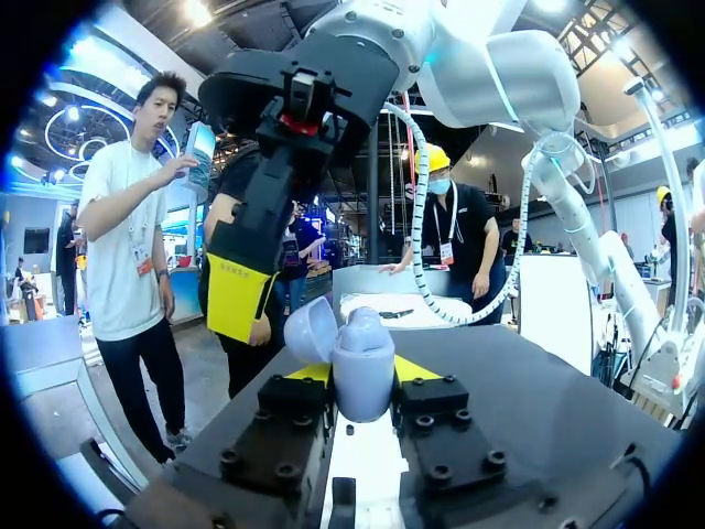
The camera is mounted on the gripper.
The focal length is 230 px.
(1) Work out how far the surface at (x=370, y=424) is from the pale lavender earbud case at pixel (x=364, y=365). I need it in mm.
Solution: 258
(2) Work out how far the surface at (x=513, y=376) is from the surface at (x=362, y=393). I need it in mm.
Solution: 434
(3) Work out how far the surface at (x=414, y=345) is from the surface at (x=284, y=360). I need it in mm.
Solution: 325
